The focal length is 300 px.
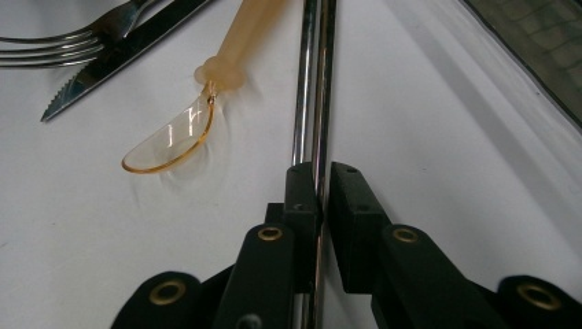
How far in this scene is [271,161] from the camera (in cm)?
12.4

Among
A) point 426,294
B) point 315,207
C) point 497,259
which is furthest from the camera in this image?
point 497,259

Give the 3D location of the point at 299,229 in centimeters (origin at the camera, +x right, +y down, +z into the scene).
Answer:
(0.2, 1.6, 7.4)

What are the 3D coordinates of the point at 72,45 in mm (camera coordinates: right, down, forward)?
(-111, -61, 151)

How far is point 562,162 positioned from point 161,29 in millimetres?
184

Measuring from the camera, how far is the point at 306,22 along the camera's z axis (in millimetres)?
142

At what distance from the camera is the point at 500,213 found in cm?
10.9

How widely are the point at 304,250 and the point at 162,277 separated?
0.107 ft

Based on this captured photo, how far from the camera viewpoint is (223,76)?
128 mm

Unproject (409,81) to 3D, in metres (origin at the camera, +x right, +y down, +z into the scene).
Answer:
(0.052, -0.037, 0.130)

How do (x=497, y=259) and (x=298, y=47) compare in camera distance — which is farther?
(x=298, y=47)

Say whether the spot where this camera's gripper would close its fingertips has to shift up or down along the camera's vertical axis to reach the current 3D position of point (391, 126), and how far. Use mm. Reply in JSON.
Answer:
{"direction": "up", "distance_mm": 24}

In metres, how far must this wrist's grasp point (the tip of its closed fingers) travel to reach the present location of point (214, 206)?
0.04

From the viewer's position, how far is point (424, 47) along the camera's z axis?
135mm

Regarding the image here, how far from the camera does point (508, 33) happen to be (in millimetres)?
125

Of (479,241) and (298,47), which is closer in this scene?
(479,241)

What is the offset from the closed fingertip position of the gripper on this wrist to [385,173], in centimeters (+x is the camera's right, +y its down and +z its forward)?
(2.9, -0.5, 0.5)

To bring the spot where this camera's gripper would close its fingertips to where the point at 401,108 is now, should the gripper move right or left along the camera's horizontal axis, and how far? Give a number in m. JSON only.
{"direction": "right", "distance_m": 0.038}

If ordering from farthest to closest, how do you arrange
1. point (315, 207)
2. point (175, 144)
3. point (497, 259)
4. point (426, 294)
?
point (175, 144), point (497, 259), point (315, 207), point (426, 294)

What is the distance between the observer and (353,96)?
130mm

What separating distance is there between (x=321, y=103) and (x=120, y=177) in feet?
0.30

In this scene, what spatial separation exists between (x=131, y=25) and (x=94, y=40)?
2.1cm

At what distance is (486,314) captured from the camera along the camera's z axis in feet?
0.15

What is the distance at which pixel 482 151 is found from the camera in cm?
11.7

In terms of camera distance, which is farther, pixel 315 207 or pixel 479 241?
pixel 479 241

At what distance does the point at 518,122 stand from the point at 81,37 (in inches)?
8.17

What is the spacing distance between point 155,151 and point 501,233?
5.54 inches
